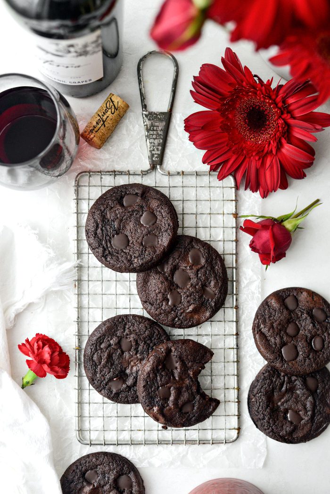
Input: Distance of the wire rack grid located at (122, 298) relative to the wine cork located at (104, 121)? Roughly is fine.
Output: Approx. 0.14 m
Input: Please estimate how far the spot at pixel (121, 100) lies from the spot at pixel (48, 214). Roughly is fine.
Output: Approx. 0.11 m
Input: How far into the scene is the wire rack grid, counting from the camera? Roughly is fine.
Output: Approx. 0.55 m
Input: Could you estimate how far the spot at pixel (121, 100) is from the camera? Roughly is fine.
Output: Approx. 0.54 m
Input: Let me know the depth of the wine cork. Roughly is fine.
Output: Approx. 0.54 m
Input: Depth reading at the spot at pixel (40, 230)? Roughly is fine.
Output: Approx. 0.56 m
Input: what is distance of the spot at pixel (185, 273) to the camera
Roughly is fine.
Output: Approx. 0.54 m
